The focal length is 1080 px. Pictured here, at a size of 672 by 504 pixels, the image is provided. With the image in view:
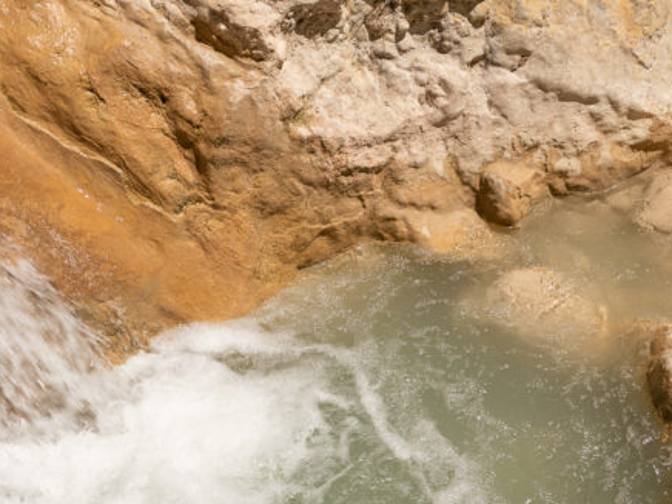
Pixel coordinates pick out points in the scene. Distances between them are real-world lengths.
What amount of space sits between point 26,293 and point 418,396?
1.49m

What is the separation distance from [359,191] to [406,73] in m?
0.57

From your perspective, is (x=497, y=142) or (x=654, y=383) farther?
(x=497, y=142)

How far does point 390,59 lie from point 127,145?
1.22m

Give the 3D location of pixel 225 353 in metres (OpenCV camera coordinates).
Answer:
(-0.43, 0.40, 4.29)

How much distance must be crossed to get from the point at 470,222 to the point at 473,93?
1.93ft

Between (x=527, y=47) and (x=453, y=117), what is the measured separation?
508 millimetres

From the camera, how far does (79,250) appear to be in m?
4.18

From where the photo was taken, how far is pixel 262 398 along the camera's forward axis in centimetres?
416

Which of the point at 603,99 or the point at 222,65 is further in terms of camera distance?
the point at 603,99

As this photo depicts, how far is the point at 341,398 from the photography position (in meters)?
4.14

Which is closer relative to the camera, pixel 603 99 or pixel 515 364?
pixel 515 364

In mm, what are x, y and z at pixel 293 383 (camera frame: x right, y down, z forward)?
(-161, 510, 4208)

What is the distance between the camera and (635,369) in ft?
13.4

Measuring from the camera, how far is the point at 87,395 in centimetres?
408

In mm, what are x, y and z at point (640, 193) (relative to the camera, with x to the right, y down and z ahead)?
(1449, -280, 5052)

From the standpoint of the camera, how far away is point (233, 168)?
437cm

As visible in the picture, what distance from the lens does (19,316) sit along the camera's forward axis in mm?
4009

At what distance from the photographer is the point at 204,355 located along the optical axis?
4.27 meters

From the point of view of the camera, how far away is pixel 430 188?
15.8 feet

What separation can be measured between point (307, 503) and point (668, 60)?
116 inches
